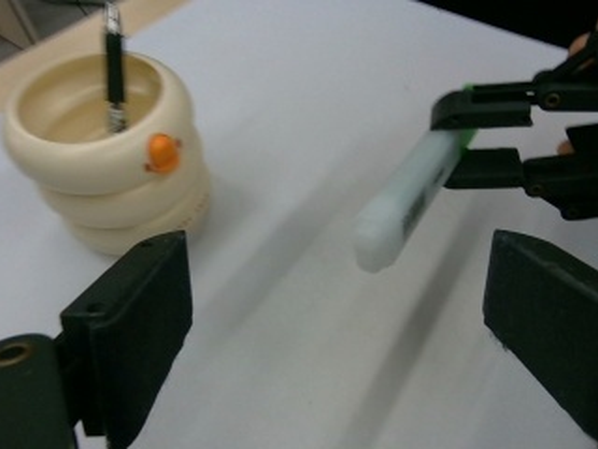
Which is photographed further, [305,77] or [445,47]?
[445,47]

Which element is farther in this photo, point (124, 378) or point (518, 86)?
point (518, 86)

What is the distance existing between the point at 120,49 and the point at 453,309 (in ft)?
0.840

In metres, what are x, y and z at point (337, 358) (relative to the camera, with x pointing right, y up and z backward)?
(0.023, -0.079, -0.240)

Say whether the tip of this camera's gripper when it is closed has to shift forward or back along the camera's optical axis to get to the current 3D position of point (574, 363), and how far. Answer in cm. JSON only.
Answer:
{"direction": "back", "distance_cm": 4.0}

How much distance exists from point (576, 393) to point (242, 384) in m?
0.189

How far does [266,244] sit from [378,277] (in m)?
0.080

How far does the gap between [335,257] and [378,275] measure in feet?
0.104

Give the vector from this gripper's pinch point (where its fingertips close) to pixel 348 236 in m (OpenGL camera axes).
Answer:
(0.023, -0.002, -0.178)

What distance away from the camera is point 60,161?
0.203 m

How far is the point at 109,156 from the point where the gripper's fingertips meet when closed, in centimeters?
14.3

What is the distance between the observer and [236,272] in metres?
0.272

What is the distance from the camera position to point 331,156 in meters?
0.335

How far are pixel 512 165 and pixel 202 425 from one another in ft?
0.676

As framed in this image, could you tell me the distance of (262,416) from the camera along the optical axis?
221 mm

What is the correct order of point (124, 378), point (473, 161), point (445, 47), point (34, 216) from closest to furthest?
point (124, 378) < point (473, 161) < point (34, 216) < point (445, 47)

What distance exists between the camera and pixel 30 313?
0.828ft

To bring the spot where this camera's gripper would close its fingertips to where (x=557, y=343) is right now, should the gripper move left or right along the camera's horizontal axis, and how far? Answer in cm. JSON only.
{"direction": "right", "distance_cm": 3.7}

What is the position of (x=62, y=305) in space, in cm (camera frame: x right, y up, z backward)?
(-14.9, -5.1, -25.6)

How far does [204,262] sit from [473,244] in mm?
190

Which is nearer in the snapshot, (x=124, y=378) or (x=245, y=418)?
(x=124, y=378)

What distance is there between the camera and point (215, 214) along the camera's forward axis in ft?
0.982

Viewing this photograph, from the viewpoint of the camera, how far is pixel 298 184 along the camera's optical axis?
1.040 feet

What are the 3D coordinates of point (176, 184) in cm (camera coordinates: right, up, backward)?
(-7.3, 2.4, -24.3)

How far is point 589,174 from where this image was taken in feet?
0.580

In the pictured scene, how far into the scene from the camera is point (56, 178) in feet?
0.684

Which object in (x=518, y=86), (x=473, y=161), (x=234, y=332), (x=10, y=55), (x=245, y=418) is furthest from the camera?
(x=10, y=55)
